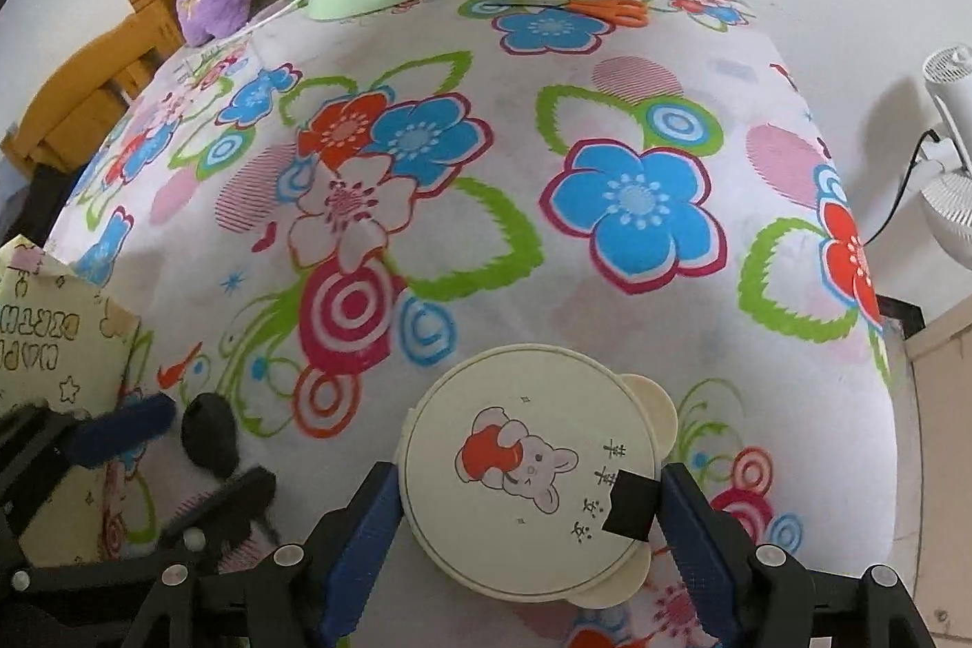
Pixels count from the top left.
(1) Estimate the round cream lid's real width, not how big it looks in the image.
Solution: 6.0 centimeters
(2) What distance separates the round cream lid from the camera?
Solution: 11.5 centimeters
